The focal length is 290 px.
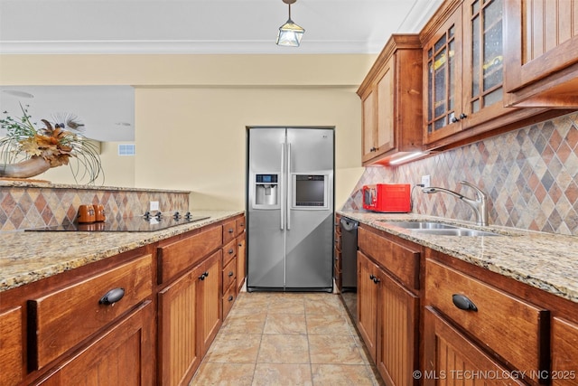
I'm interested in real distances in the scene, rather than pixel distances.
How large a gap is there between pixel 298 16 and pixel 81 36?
7.45 feet

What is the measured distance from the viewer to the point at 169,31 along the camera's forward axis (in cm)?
288

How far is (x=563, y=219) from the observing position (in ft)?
4.04

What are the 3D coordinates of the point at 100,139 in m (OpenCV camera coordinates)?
(-4.57, -1.29, 6.94)

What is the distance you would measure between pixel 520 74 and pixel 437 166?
1284 mm

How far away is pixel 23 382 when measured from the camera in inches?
21.6

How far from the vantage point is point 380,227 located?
1573 mm

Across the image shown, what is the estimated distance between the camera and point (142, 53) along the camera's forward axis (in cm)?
313

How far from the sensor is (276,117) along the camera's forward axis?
3.22 m

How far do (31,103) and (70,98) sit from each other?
2.75ft

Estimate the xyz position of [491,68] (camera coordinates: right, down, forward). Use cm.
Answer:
(95, -58, 134)

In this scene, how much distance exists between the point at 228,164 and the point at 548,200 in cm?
272

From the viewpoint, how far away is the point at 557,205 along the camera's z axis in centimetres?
126

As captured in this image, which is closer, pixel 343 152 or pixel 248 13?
pixel 248 13

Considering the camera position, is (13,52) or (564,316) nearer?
(564,316)

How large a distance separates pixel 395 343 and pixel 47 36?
4.15 m

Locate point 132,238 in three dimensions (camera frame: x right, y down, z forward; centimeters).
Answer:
(-55, 16, 100)

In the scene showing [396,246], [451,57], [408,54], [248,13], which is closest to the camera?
[396,246]

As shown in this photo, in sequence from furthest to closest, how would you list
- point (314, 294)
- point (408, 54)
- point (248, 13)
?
point (314, 294)
point (248, 13)
point (408, 54)

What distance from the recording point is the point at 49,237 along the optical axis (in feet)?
3.41

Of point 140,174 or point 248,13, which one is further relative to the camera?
point 140,174

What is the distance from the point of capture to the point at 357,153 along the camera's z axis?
320cm

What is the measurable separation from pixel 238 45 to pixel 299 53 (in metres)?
0.66
